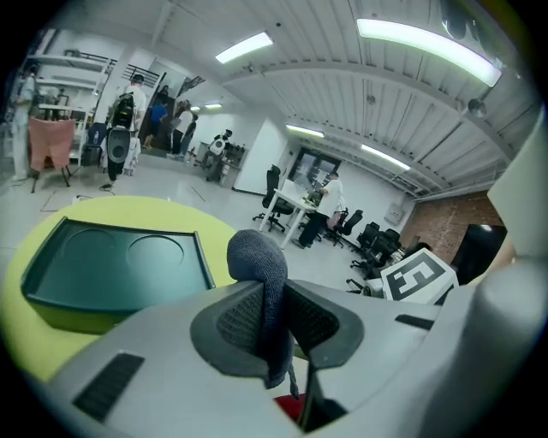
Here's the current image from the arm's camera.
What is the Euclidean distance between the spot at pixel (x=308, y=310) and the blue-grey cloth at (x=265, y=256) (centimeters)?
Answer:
roughly 5.1 cm
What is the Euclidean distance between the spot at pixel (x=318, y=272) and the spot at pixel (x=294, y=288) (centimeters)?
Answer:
roughly 207.7 cm
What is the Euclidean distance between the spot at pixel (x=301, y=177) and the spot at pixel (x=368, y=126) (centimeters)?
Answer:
roughly 212.7 cm
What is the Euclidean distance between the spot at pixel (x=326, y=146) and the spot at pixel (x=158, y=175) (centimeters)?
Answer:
roughly 545.9 cm
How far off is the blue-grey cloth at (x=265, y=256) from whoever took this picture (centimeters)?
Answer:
The camera is 9.8 cm from the blue-grey cloth at (x=265, y=256).
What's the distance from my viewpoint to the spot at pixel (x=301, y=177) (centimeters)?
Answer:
It's roughly 219.7 cm from the lens.
